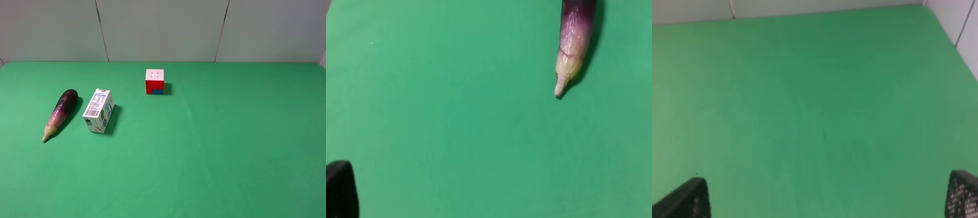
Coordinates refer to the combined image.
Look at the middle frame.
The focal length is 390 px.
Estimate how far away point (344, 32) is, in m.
0.46
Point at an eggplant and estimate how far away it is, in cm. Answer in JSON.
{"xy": [577, 21], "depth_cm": 41.1}
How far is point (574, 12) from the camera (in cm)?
41.6
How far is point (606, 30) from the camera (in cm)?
44.4
